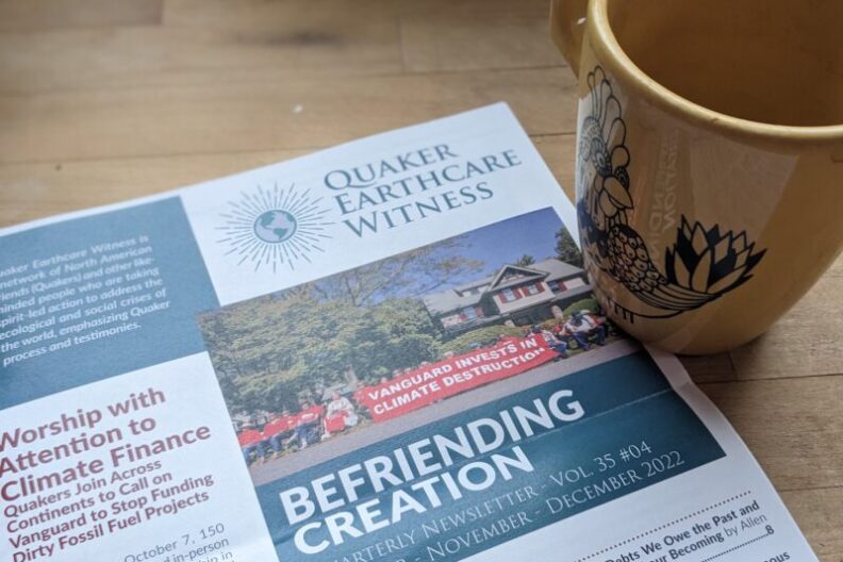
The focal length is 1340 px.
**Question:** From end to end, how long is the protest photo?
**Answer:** 4.9 inches

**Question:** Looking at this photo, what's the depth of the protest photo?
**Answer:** 17.5 inches

